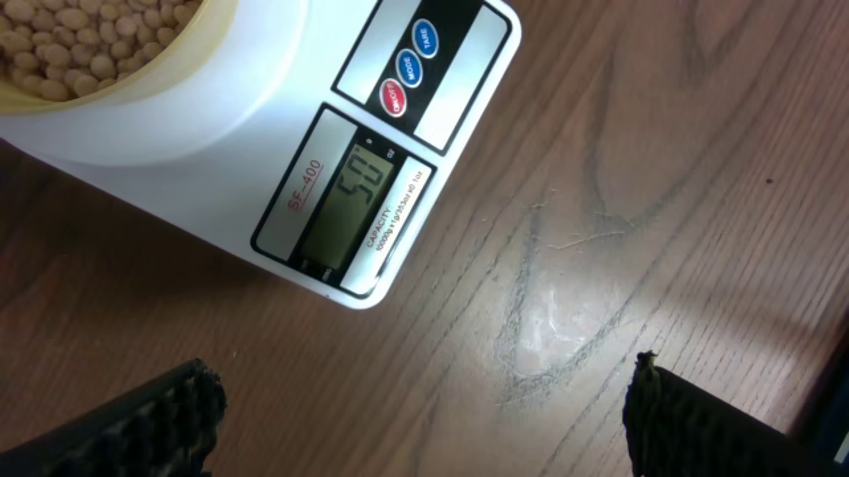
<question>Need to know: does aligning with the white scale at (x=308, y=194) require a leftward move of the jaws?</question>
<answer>yes</answer>
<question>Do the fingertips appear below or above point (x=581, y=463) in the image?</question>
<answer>above</answer>
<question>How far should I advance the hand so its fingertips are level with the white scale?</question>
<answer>9.9 centimeters</answer>
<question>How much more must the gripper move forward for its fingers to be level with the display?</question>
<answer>10.2 centimeters</answer>
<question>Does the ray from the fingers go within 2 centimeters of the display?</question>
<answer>no</answer>
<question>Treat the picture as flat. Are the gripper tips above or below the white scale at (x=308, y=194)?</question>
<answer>below</answer>
